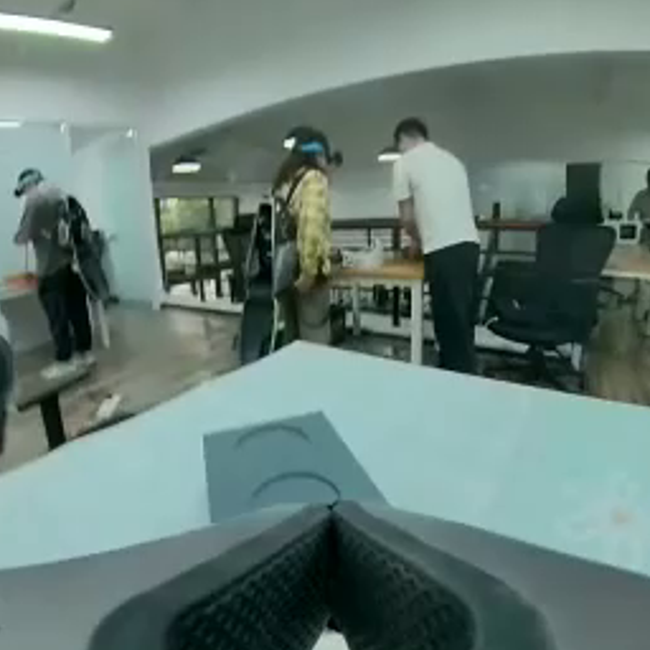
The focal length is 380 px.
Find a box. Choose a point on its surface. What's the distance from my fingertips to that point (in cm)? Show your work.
Where the fingertips would meet: at (310, 493), depth ≈ 10.7 cm
Box: at (275, 465), depth ≈ 37.7 cm
Forward = object depth − fingertip depth = 37.7 − 10.7 = 27.0 cm
Right of the fingertips ≈ -5.3 cm
Down from the fingertips ≈ 10.4 cm
Straight-line distance = √(forward² + right² + down²) = √(27.0² + (-5.3)² + 10.4²) = 29.4 cm
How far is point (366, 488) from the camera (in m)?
0.33
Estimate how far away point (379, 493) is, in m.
0.33
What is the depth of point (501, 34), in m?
2.25
